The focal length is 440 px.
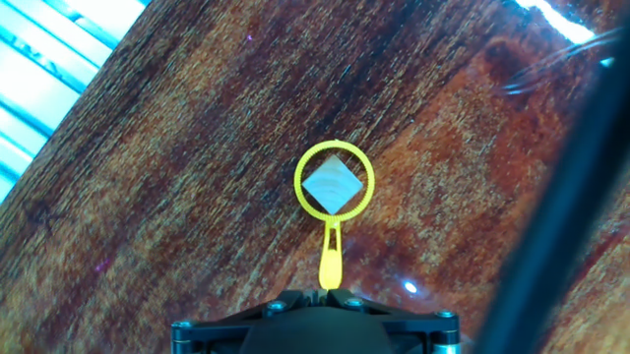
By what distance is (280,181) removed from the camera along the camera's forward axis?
33.3 cm

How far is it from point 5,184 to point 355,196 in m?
0.256

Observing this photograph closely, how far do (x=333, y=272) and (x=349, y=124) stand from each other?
0.369 ft

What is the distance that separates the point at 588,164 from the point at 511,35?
116mm

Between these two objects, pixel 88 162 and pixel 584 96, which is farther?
pixel 584 96

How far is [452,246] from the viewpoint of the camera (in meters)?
0.341

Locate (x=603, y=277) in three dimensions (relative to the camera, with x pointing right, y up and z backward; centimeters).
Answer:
(22.3, -7.4, -34.8)

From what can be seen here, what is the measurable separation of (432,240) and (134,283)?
22.5 centimetres

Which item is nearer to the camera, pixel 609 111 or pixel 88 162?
pixel 88 162

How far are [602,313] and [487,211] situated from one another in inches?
4.83

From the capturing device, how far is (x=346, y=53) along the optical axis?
335 millimetres

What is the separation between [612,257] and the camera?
1.143 ft

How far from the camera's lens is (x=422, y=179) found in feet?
1.113

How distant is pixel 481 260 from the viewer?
1.123ft

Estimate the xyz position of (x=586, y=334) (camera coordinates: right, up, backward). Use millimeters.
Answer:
(209, -119, -348)

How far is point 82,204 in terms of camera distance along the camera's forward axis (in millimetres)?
324

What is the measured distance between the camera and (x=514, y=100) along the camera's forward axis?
1.124ft

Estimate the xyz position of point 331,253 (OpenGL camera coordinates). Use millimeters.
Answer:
(9, -52, -330)

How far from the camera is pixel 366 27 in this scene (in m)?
0.335

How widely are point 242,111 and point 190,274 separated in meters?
0.127
